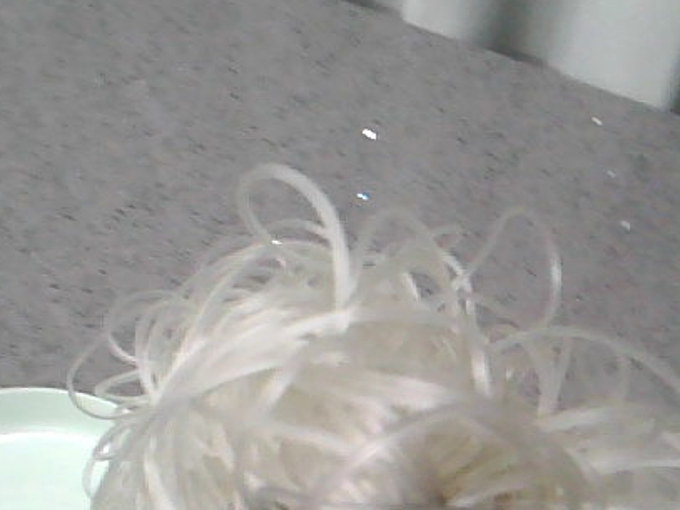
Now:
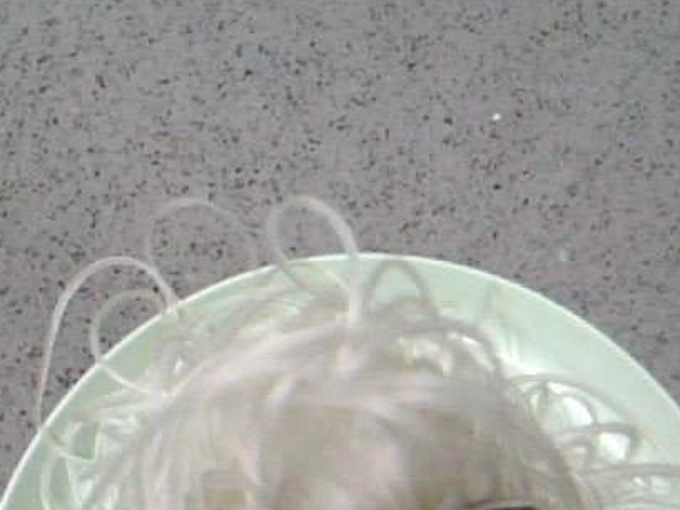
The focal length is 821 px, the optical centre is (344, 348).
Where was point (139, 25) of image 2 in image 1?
out of view
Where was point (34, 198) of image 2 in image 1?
out of view
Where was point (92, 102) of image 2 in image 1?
out of view
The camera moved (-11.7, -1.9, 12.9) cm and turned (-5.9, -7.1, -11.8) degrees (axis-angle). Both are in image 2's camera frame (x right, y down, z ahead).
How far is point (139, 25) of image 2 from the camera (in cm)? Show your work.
In image 1: out of view, so can't triangulate
Depth by eye: about 30.1 cm
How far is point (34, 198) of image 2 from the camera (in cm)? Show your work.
In image 1: out of view, so can't triangulate
Depth by eye: about 26.5 cm
